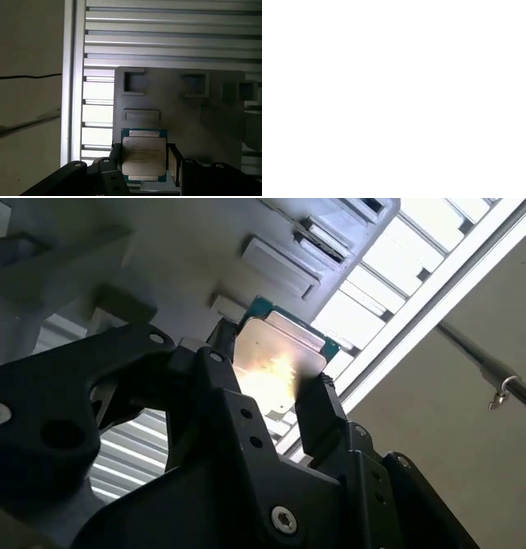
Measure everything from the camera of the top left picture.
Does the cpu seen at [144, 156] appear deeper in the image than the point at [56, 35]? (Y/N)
N
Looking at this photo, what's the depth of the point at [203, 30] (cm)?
approximately 27 cm
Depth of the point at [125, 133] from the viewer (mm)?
approximately 161 mm
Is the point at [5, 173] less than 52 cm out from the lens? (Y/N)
N
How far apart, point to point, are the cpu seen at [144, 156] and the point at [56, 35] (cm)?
approximately 118 cm
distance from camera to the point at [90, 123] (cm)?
approximately 28 cm
